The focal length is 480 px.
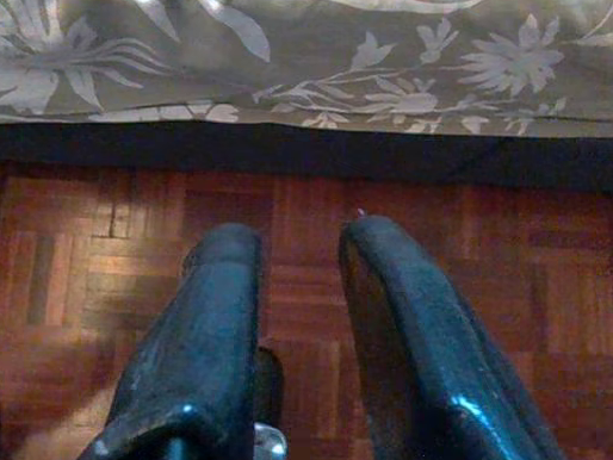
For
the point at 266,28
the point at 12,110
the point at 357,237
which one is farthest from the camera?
the point at 12,110

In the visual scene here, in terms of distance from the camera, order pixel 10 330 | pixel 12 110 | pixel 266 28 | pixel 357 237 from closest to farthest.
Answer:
pixel 357 237 → pixel 266 28 → pixel 12 110 → pixel 10 330

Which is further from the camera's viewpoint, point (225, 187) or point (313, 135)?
point (225, 187)

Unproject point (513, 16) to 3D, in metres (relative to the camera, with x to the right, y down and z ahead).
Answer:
(0.156, -0.162, 0.360)

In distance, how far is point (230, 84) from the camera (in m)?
0.431

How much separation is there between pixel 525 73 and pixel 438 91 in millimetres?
76

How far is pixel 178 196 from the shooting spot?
67.7cm

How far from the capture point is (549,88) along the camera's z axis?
448mm

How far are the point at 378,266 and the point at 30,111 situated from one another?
1.600ft

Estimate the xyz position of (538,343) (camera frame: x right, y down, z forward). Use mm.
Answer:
(347, 171, 732)

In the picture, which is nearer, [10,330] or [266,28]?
[266,28]

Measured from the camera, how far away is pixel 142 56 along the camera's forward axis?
1.241 feet

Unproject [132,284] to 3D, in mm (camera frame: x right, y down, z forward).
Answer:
(-243, 75, 656)

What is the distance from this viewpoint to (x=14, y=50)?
369mm

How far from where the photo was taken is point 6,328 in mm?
632

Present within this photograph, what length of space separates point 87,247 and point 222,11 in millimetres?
445

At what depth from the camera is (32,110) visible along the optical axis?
17.81 inches

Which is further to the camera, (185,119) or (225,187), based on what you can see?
(225,187)

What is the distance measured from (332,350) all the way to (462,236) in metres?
0.262

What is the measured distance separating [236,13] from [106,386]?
20.46 inches

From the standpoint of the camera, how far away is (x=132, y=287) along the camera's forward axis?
25.83 inches

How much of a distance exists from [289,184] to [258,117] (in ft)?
0.716

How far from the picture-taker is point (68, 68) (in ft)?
1.293
